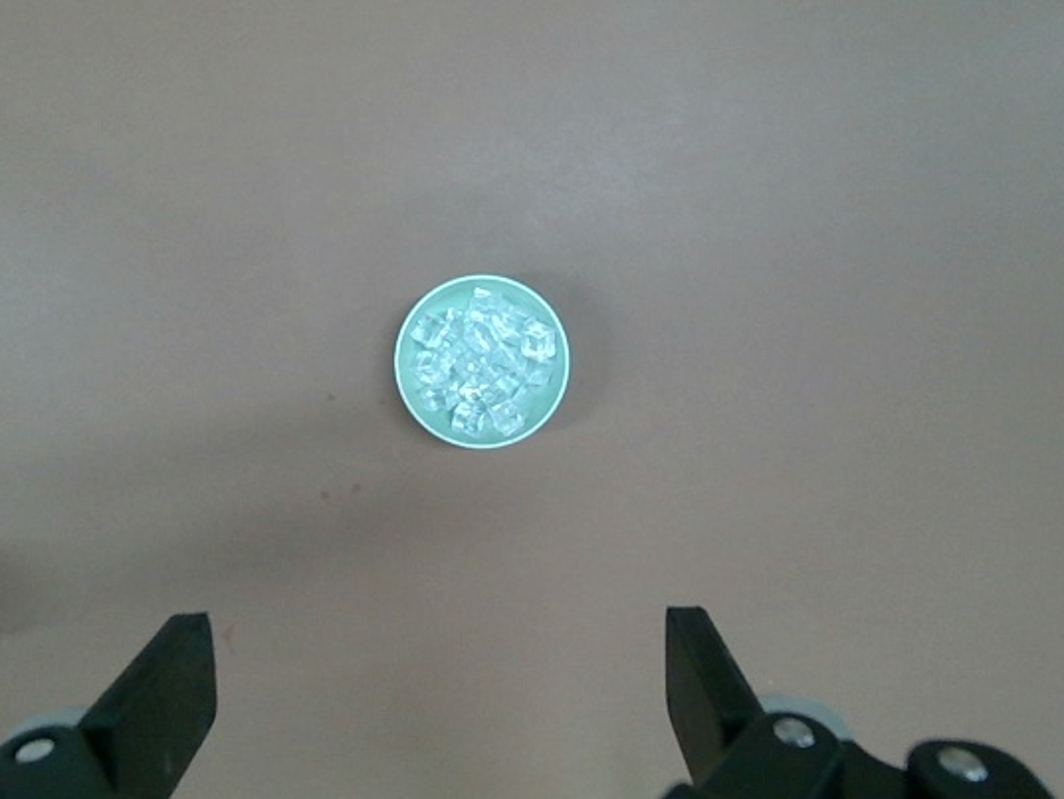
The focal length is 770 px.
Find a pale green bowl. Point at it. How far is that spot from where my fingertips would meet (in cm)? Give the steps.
Where the fingertips would meet: pixel (441, 623), depth ≈ 16.4 cm
Pale green bowl: pixel (454, 292), depth ≈ 59.9 cm
Ahead = object depth - fingertip depth = 59.9 - 16.4 = 43.5 cm
Right of the fingertips ≈ -1.8 cm
Down from the fingertips ≈ -10.0 cm
Total distance = sqrt(ahead^2 + right^2 + down^2) = sqrt(43.5^2 + (-1.8)^2 + (-10.0)^2) = 44.7 cm
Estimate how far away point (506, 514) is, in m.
0.65
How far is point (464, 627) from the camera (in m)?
0.66
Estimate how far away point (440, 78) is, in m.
0.62
